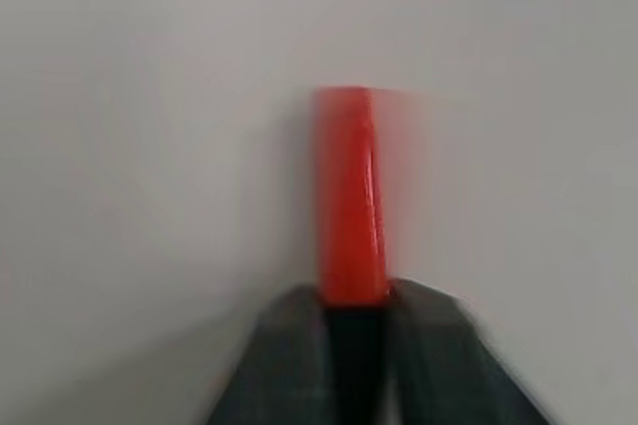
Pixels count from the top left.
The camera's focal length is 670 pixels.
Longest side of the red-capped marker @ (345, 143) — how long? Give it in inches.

Around 1.3 inches, longest side.

